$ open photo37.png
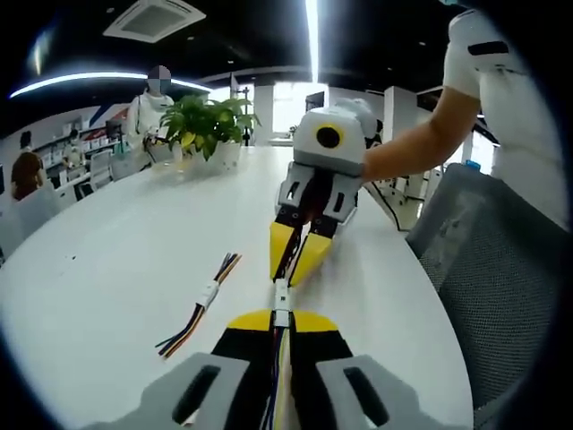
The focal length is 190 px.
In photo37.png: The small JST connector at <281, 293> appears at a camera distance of 5.3 inches.
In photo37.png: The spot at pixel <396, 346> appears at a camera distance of 4.9 inches.
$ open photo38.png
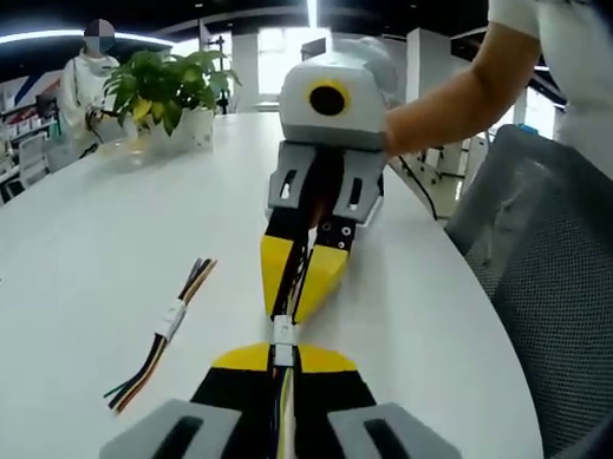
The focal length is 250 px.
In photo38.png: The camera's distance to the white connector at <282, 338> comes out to 4.9 inches.
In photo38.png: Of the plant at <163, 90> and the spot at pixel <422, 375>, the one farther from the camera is the plant at <163, 90>.
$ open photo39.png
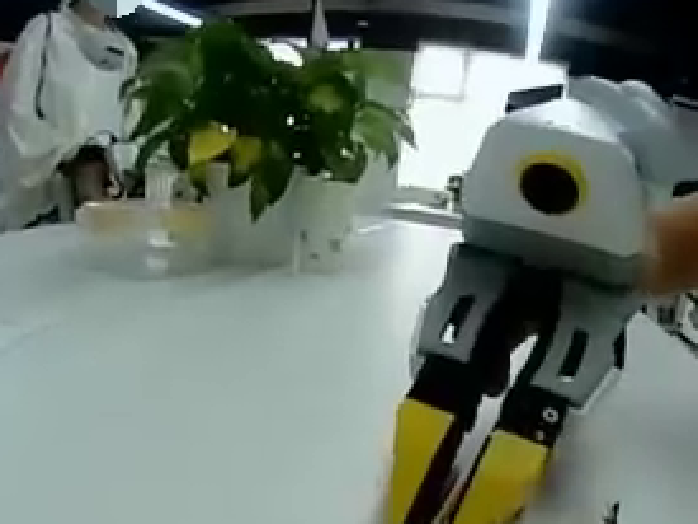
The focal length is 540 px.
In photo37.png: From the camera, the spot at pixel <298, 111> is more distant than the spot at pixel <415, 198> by 59.0 inches.
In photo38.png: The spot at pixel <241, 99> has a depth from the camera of 183.9 inches.
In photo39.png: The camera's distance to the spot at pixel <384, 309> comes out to 20.3 inches.
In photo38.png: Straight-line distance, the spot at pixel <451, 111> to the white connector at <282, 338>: 11.9 inches.
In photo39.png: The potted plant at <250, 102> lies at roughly 23.4 inches from the camera.
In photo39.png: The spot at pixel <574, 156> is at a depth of 7.4 inches.
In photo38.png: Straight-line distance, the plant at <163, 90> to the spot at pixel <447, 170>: 144.6 inches.
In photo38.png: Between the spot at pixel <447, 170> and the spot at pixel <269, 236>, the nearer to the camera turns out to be the spot at pixel <269, 236>.
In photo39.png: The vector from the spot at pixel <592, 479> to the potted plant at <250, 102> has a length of 20.5 inches.
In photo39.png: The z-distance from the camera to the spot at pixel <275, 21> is 217.4 inches.
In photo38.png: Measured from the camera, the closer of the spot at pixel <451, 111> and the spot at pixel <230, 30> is the spot at pixel <451, 111>.
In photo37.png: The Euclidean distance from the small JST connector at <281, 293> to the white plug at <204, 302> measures 3.4 inches.
